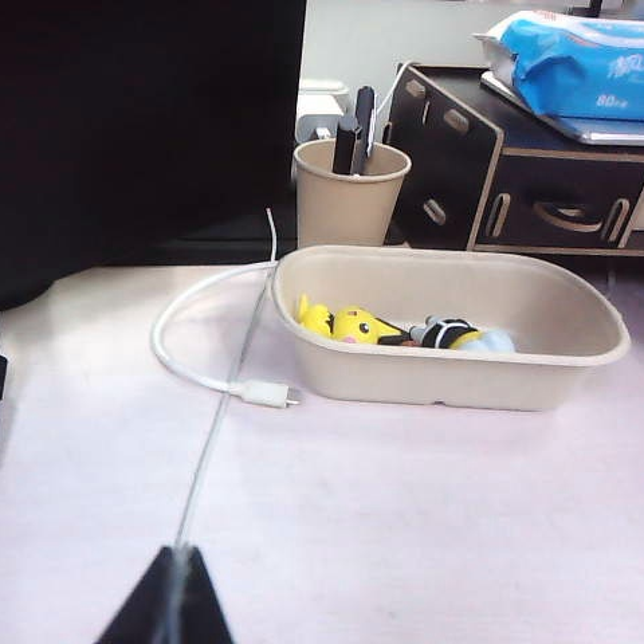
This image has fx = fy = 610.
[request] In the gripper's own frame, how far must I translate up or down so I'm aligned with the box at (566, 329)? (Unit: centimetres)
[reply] down by 9.5 centimetres
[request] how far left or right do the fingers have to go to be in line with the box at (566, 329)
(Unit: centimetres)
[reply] right by 19.5 centimetres
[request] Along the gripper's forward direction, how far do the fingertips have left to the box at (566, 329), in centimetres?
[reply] ~24.6 centimetres
